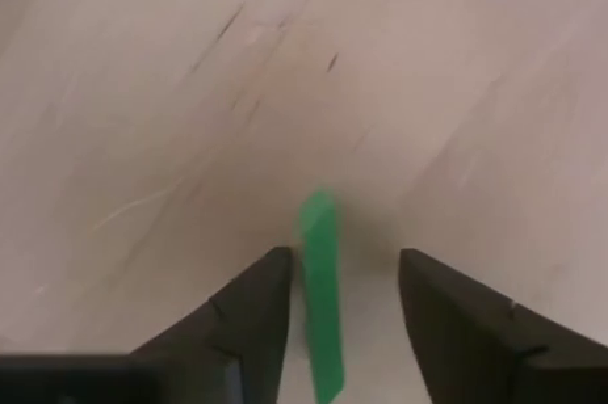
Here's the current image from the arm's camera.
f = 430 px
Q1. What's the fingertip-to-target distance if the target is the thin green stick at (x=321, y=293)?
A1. 0.008 meters

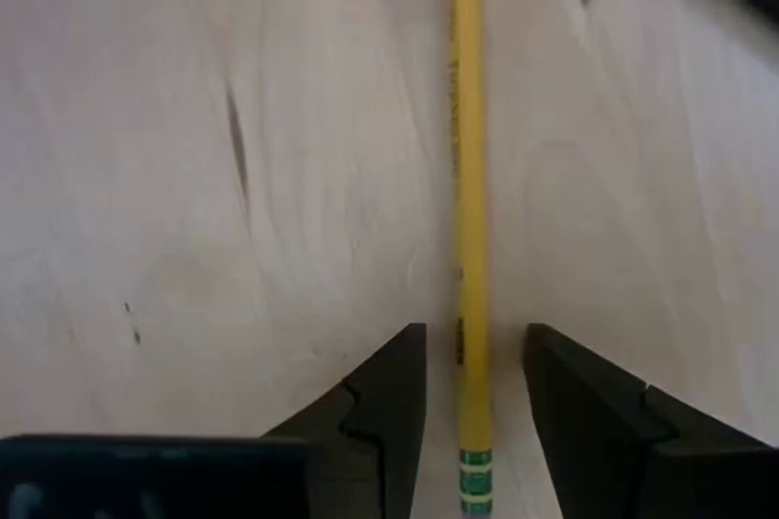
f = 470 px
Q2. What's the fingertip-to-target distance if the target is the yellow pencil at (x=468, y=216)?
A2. 0.030 meters

